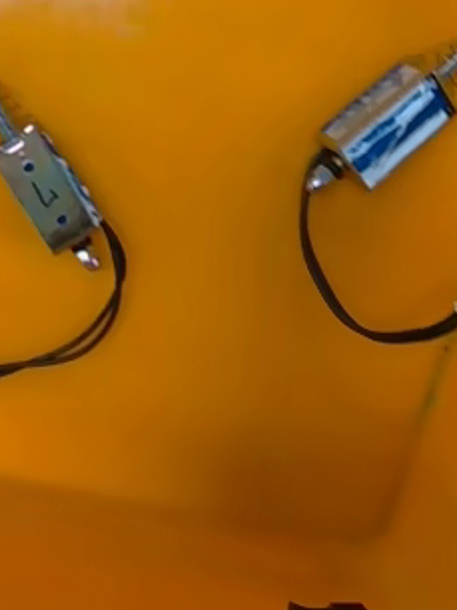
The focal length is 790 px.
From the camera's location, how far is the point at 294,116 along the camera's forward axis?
0.202 meters

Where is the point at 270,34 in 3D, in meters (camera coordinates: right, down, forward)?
(0.010, -0.067, 0.195)

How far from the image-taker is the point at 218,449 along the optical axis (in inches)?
8.95

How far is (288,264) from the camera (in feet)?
0.700

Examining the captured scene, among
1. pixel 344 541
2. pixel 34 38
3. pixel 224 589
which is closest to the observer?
pixel 34 38

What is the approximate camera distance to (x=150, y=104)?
7.69 inches

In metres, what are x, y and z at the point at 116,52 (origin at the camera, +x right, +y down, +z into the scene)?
(-0.028, -0.063, 0.190)

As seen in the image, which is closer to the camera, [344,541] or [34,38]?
[34,38]

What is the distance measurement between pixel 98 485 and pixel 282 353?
0.064 m

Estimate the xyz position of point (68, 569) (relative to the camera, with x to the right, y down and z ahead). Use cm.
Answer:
(-4.0, 6.7, 19.8)

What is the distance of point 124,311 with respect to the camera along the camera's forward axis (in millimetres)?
211

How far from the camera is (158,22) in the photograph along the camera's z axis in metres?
0.190

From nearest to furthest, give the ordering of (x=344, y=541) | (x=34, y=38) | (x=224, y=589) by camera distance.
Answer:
(x=34, y=38)
(x=224, y=589)
(x=344, y=541)

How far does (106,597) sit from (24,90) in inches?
5.00

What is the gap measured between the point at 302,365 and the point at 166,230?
54mm

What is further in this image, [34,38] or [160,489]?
[160,489]

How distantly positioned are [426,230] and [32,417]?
0.118 meters

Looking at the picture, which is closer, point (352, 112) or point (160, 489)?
point (352, 112)

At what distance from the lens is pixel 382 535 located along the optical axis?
242 millimetres

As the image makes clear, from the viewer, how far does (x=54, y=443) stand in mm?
219

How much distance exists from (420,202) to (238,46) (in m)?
0.063

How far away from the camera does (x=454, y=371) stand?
0.747 ft
